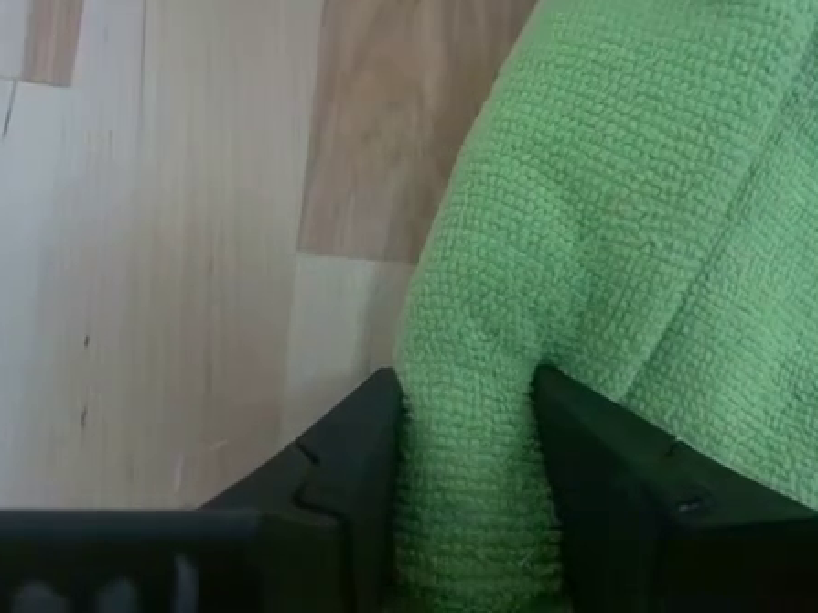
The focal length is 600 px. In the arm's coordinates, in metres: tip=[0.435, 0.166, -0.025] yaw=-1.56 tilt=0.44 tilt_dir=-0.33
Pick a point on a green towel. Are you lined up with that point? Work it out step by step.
Green towel: at (473, 328)
Spot straight below the gripper: (464, 387)
Gap right in the image ≈ -0.003 m
Gap up in the image ≈ 0.011 m
Image right, in the arm's axes = (cos(yaw), sin(yaw)) = (cos(-1.56), sin(-1.56)) = (0.011, -1.000)
Image up, in the arm's axes = (-sin(yaw), cos(yaw)) = (1.000, 0.011)
Move = gap right * image right + gap up * image up = -0.003 * (0.011, -1.000) + 0.011 * (1.000, 0.011) = (0.011, 0.003) m
Goal = tip + move = (0.435, 0.166) + (0.011, 0.003) = (0.446, 0.169) m
Distance to move = sqrt(0.011^2 + 0.003^2) = 0.011 m
Lined up (within 0.02 m)? 0.011 < 0.02, so yes
